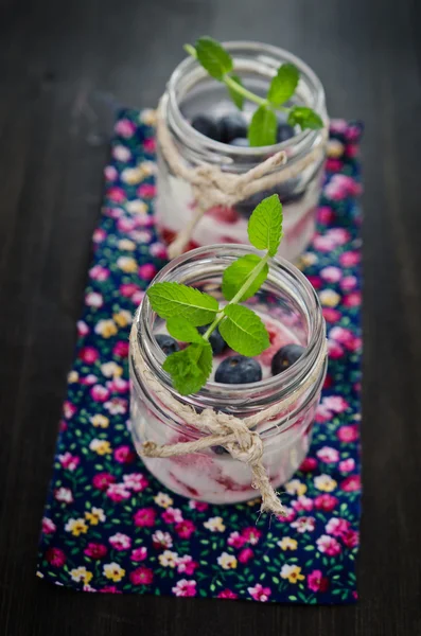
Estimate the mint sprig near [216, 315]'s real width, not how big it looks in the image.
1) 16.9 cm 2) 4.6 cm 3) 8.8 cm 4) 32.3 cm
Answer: 2
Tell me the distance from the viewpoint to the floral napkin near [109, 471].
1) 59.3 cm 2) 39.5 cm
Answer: 1
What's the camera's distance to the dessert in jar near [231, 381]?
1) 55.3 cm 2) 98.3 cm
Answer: 1
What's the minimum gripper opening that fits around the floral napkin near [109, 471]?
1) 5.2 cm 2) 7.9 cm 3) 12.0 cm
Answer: 3
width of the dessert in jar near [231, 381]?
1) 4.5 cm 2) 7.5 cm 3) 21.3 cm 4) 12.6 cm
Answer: 2
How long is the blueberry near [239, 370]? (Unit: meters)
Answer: 0.017 m
